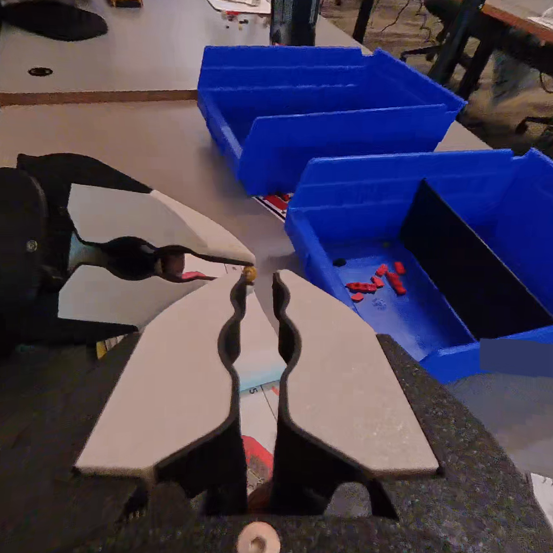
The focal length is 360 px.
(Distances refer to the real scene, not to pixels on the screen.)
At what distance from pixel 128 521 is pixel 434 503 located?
1.92 inches

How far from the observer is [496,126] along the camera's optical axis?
7.910 ft

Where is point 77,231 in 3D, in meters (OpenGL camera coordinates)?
(-0.094, 0.020, -0.167)

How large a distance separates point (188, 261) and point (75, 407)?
301mm

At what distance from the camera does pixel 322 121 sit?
40.3cm

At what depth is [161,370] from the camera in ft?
0.265

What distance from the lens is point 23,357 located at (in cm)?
27.6

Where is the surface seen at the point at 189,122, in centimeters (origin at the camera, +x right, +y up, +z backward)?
(-13.5, 23.3, -56.3)

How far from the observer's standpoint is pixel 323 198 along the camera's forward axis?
37.2 centimetres

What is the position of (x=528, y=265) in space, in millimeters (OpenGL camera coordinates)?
(293, 10, -433)

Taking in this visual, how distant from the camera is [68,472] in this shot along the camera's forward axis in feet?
0.195

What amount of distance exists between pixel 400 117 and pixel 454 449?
1.455 ft

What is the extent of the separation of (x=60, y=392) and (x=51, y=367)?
2.4cm

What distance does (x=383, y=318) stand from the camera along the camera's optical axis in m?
0.356

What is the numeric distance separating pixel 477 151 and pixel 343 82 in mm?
284

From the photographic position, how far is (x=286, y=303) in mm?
106

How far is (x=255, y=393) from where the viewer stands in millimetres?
284

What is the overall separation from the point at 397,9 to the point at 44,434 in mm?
5324
